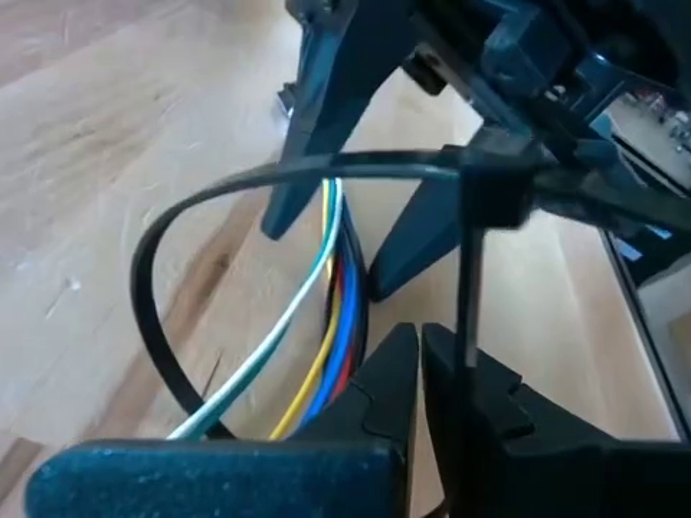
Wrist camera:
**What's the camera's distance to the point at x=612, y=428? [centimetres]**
19.9

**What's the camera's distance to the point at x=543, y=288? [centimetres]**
25.1

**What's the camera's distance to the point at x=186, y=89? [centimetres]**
20.1

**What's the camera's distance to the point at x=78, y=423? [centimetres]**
10.3

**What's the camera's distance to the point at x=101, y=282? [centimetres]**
12.7

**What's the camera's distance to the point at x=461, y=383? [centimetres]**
7.3

